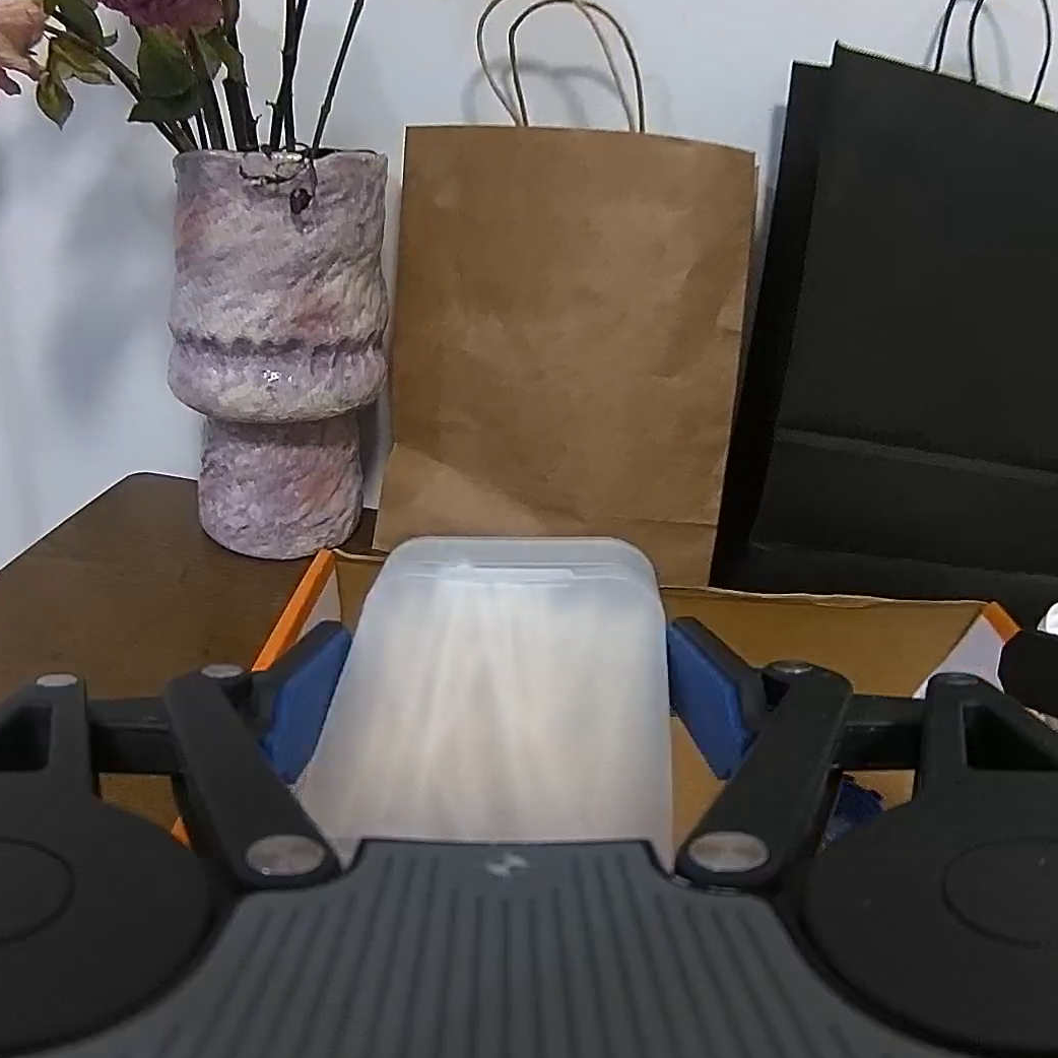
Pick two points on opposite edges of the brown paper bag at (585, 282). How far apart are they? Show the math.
Physical size ≈ 20.2 cm
Endpoints: (399, 262), (743, 299)
Size in pixels = √((743 - 399)² + (299 - 262)²) = 346 px
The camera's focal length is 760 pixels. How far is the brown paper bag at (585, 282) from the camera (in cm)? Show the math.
Distance = focal length · physical size / size in pixels = 760 · 20.2 / 346 = 44.4 cm
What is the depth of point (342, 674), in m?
0.13
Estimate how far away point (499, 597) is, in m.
0.14
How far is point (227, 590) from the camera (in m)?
0.41
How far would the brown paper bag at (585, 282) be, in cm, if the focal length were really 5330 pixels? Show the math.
Distance = focal length · physical size / size in pixels = 5330 · 20.2 / 346 = 311.2 cm
